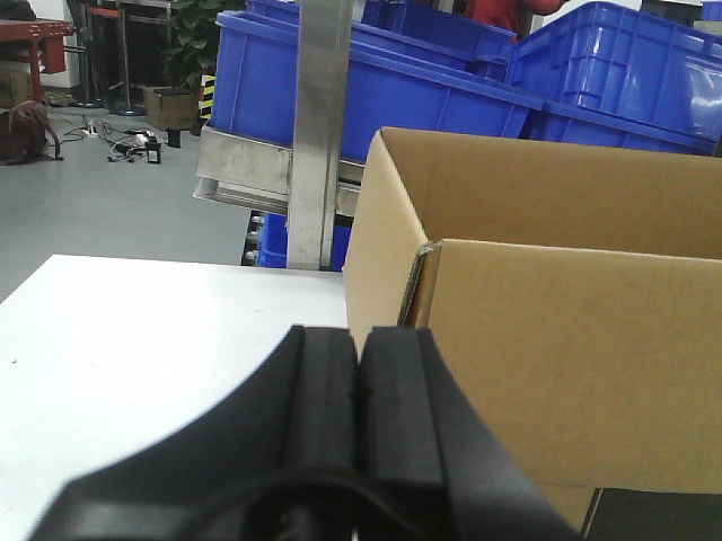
Question: Depth of the spot at pixel (546, 135) from the viewer? Report lengths in millimeters. Roughly is fine. Say it as you would aloud.
Answer: Eight hundred fifty-two millimetres.

Question: Taking 200 millimetres as the threshold, is the spot at pixel (483, 435) beyond it from the camera? (Y/N)
Answer: N.

Question: quick q: the spot at pixel (672, 182) farther from cam than the spot at pixel (404, 230)? (Y/N)
Answer: Y.

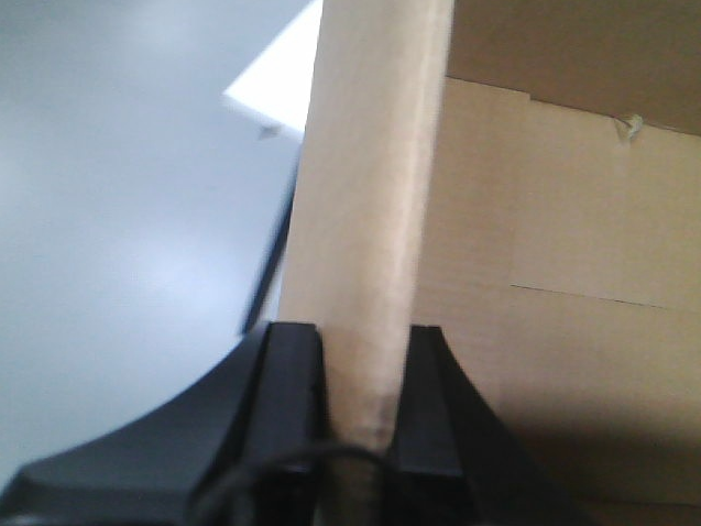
Question: Depth of the spot at pixel (682, 249) from the viewer? Report lengths in millimeters. Roughly is fine. Say it as you would aloud.
Answer: Three hundred seventy-two millimetres.

Question: Taking 200 millimetres as the threshold, is the spot at pixel (581, 30) beyond it from the camera? (Y/N)
Answer: Y.

Question: quick q: the spot at pixel (641, 322) farther from cam than the spot at pixel (222, 375)? (Y/N)
Answer: Y.

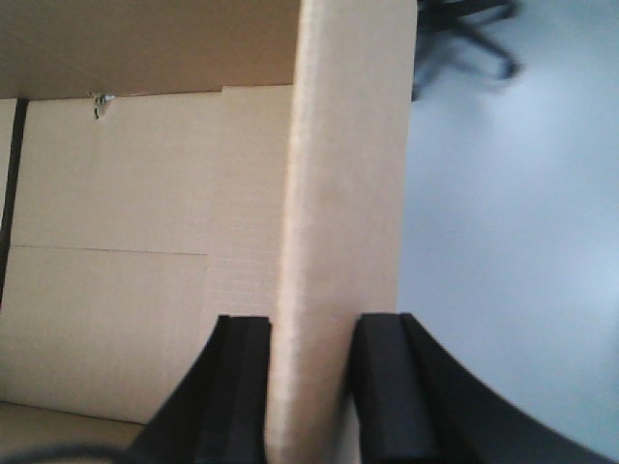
Question: Depth of the spot at pixel (157, 273) from the viewer? Report lengths in millimeters. Roughly is fine. Say it as you would aloud.
Answer: Three hundred fifty-seven millimetres.

Question: Taking 570 millimetres as the threshold, is the spot at pixel (198, 52) beyond it from the camera? (Y/N)
Answer: N.

Question: quick q: the spot at pixel (575, 172) farther from cam than the spot at pixel (247, 46)? (Y/N)
Answer: Y.

